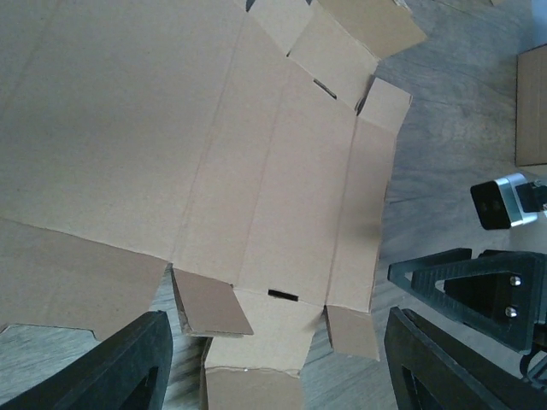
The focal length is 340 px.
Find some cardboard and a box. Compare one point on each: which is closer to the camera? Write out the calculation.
Cardboard: pixel (532, 61), depth ≈ 50.8 cm
Box: pixel (225, 149), depth ≈ 22.2 cm
Comparison: 22.2 < 50.8
Closer: box
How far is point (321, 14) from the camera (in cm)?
27.5
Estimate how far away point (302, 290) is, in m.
0.26
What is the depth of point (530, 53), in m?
0.51
